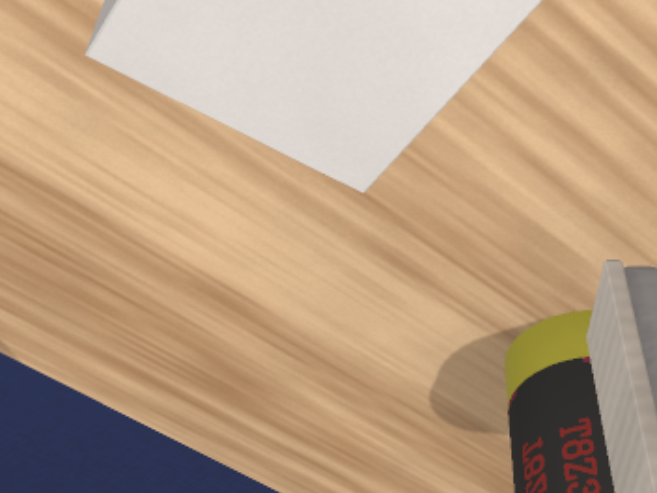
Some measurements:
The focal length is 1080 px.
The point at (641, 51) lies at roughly 22.1 cm from the camera.
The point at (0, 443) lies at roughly 156.4 cm from the camera.
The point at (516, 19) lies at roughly 15.6 cm from the camera.
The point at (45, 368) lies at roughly 31.1 cm from the camera.
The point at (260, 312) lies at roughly 28.8 cm from the camera.
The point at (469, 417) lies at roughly 31.8 cm from the camera.
